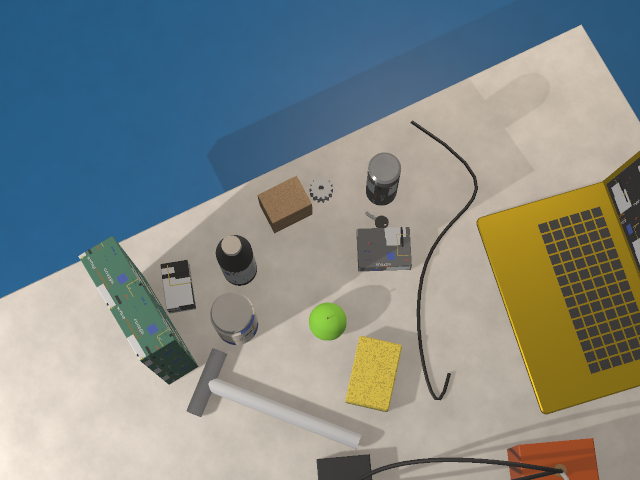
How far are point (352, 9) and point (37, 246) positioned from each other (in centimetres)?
102.6

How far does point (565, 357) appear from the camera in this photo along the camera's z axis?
5.942 ft

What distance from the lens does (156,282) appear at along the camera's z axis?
1.861 m

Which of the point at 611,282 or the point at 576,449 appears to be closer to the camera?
the point at 576,449

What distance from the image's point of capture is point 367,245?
184.4cm

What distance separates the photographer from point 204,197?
281.1 cm

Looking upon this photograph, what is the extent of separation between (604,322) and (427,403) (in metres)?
0.322

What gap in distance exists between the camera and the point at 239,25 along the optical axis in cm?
292.6

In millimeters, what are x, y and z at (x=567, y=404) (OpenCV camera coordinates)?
(401, 267, 1792)

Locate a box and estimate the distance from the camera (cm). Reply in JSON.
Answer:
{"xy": [178, 286], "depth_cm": 182.2}

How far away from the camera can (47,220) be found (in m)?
2.800

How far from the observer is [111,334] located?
1.841 m

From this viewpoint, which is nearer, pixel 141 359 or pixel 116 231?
pixel 141 359

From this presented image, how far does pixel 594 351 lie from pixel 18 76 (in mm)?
1757

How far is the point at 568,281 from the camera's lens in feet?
6.044

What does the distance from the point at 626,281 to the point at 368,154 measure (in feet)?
1.587

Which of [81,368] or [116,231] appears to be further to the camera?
[116,231]

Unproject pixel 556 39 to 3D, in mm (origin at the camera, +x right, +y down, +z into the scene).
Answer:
(420, -356, 1962)
